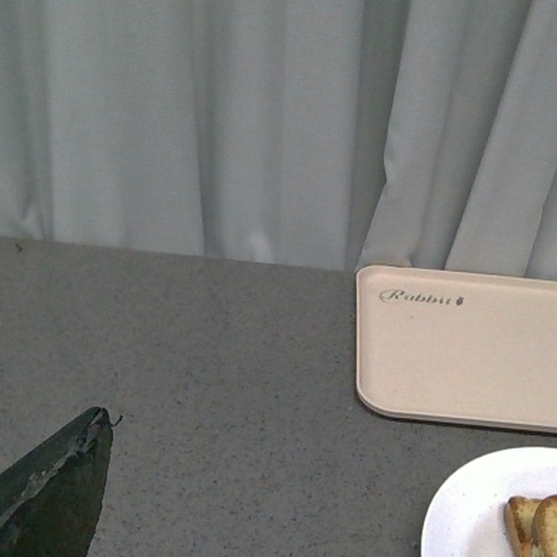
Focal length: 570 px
Operator: How far to the side of the end effector does the plate at (470,551) lie in millimetres?
Robot: right: 110 millimeters
Operator: State the up/down offset of the plate at (470,551) from the gripper's pointing line in the tool frame. Give it in millimetres.
Robot: down: 255 millimeters
Operator: How far is the plate at (470,551) in front of your fingers, counting only the direction they point in millimetres?
Robot: 173 millimeters
